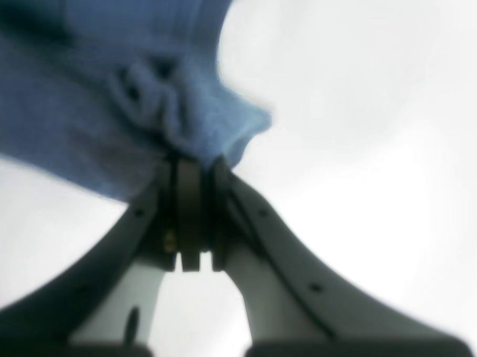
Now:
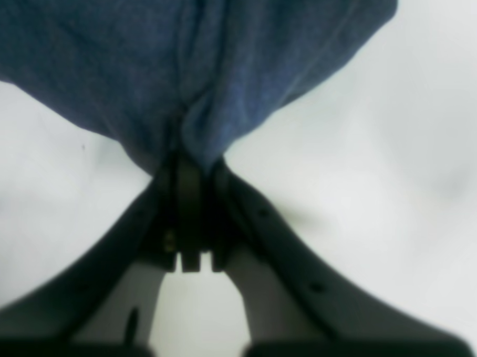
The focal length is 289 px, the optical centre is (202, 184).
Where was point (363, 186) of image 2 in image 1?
[218, 309]
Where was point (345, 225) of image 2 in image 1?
[208, 333]
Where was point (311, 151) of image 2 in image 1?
[185, 287]
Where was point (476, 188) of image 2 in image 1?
hidden
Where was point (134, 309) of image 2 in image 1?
on the gripper
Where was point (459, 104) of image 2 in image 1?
hidden
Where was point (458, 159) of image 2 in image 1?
hidden
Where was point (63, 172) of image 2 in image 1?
[10, 298]
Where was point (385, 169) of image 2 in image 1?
[230, 298]
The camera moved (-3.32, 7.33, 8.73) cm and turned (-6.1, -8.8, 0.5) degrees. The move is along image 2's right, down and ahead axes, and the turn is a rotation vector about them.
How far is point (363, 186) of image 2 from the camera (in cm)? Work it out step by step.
In image 1: (218, 309)
Lens distortion: small
Corrected for the turn = (218, 309) rotated by (6.1, 8.8, -0.5) degrees = (263, 276)
Parallax in x = 263 - 363 = -100 px
Pixels from centre = 263 - 202 = 61 px
Depth = (focal length * move right - pixels from centre * move ahead) / parallax = (289 * (-3.32) - 61 * 8.73) / (-100) = (-959.48 - 532.53) / (-100) = -1492.01 / (-100) = 14.9 cm
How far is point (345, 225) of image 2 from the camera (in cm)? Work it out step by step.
In image 1: (208, 333)
Lens distortion: small
Corrected for the turn = (208, 333) rotated by (6.1, 8.8, -0.5) degrees = (253, 298)
Parallax in x = 253 - 345 = -92 px
Pixels from centre = 253 - 202 = 51 px
Depth = (focal length * move right - pixels from centre * move ahead) / parallax = (289 * (-3.32) - 51 * 8.73) / (-92) = (-959.48 - 445.23) / (-92) = -1404.71 / (-92) = 15.3 cm
